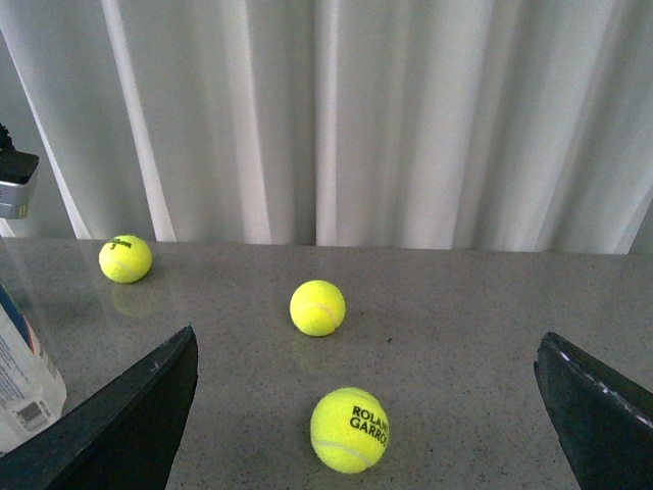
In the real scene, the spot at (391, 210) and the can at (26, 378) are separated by 534 millimetres, point to point.
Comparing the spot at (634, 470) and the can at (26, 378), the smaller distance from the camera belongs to the spot at (634, 470).
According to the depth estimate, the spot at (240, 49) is 533 millimetres from the camera.
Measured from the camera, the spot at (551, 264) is 666 millimetres away.
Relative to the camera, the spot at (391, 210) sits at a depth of 689 millimetres.
